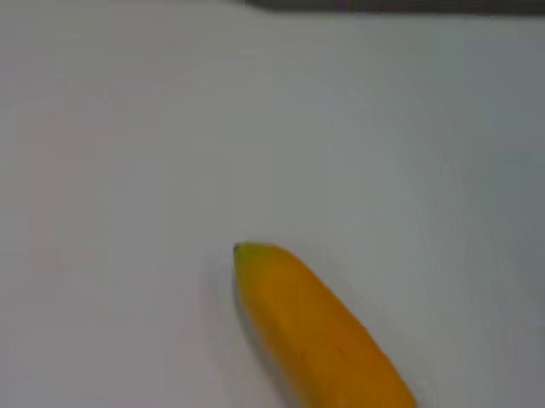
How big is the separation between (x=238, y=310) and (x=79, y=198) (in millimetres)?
118

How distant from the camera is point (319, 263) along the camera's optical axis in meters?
0.29

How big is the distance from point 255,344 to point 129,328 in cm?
6.3

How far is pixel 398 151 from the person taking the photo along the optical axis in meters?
0.36

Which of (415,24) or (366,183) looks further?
(415,24)

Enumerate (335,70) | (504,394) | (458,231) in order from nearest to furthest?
(504,394) < (458,231) < (335,70)

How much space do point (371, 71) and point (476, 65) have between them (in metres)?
0.09

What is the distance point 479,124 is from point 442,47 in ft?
0.31

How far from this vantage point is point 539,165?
1.162ft

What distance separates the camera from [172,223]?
0.991 feet

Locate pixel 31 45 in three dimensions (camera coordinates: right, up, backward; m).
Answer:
(-0.178, 0.122, -0.395)

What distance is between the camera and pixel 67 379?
239mm

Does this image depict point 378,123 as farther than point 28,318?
Yes

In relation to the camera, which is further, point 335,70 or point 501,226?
point 335,70

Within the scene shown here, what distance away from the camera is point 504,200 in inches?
13.11

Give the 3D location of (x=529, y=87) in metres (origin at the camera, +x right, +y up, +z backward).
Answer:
(0.204, 0.092, -0.407)

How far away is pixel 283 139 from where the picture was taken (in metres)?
0.35

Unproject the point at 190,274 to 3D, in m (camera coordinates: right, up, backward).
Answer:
(-0.042, -0.038, -0.282)

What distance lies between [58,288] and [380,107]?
0.25m

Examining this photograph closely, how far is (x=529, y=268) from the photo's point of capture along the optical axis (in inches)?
11.77

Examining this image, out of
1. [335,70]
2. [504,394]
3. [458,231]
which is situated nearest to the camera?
[504,394]

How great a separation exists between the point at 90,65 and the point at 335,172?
0.20 meters

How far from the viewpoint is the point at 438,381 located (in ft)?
0.82
